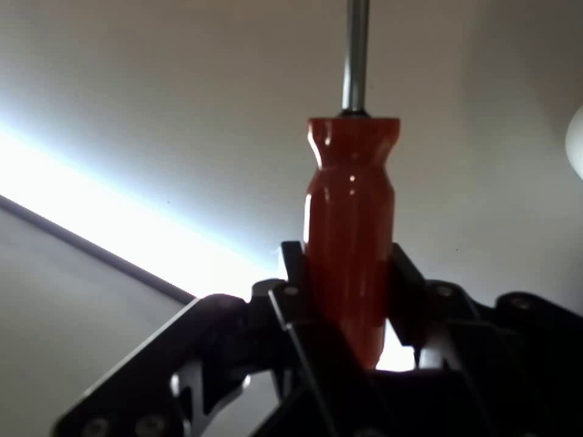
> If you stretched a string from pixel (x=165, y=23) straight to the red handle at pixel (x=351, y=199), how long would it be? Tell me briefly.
The distance is about 325 mm.
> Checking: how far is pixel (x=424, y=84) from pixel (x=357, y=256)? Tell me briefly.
About 256 mm, straight-line.
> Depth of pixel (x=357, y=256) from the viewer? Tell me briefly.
152 mm.
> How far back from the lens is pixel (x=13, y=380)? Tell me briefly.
It's roughly 356 mm from the lens.
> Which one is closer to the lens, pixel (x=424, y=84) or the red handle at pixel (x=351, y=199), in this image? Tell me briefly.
The red handle at pixel (x=351, y=199) is nearer.
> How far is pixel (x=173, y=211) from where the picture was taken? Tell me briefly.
It's about 456 mm away.
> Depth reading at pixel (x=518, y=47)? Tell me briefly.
The depth is 341 mm.
